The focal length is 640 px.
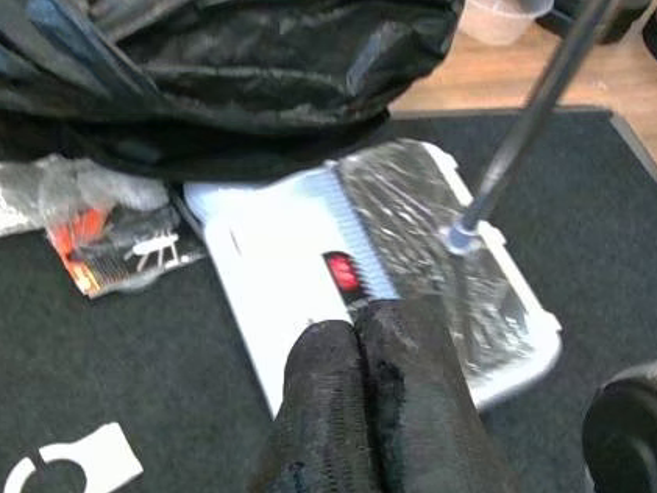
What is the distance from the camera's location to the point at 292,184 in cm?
60.4

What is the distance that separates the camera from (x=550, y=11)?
980mm

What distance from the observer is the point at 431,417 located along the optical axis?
0.07 meters

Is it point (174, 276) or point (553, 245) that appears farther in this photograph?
point (553, 245)

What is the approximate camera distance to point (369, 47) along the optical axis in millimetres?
612

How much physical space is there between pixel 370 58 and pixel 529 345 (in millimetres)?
310

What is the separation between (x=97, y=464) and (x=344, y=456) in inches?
19.07

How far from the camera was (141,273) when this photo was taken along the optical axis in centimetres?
58.4

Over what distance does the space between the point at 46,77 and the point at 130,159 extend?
11.8 centimetres

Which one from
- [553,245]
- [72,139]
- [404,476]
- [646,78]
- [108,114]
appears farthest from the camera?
[646,78]

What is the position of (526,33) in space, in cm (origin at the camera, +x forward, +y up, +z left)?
(98.0, 33.6, -31.3)

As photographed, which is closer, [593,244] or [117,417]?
[117,417]

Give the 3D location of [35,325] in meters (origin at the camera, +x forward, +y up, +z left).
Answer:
(0.548, -0.069, 0.256)

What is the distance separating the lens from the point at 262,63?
0.57m

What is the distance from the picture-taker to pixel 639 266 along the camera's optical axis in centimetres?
74.1

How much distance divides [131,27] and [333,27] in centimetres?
19.0

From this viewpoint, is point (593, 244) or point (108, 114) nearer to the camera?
point (108, 114)

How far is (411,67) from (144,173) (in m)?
0.29

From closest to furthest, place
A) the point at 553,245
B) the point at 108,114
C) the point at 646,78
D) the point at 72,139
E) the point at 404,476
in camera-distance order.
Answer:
1. the point at 404,476
2. the point at 108,114
3. the point at 72,139
4. the point at 553,245
5. the point at 646,78

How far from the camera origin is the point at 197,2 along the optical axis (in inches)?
20.03

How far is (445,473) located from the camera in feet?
0.21

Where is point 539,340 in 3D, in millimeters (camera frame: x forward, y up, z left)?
(516, -77, -173)

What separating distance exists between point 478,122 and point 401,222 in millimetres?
323
